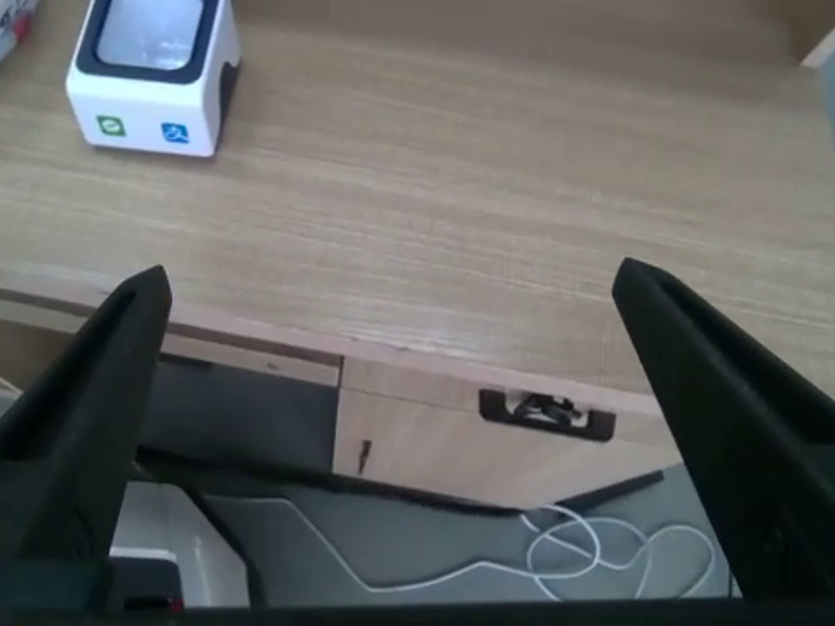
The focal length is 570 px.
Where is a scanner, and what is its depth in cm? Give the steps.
Pixel: (152, 70)
Opposite edges: (71, 64), (236, 81)
Size in the image = sqrt((236 - 71)^2 + (81 - 64)^2) = 166 px
Physical size ≈ 11.4 cm
Distance from the camera = focal length * physical size / size in the image = 570 * 11.4 / 166 = 39.1 cm
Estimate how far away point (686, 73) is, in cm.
50.0
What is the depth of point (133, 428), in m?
0.104
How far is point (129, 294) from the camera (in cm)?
11.1
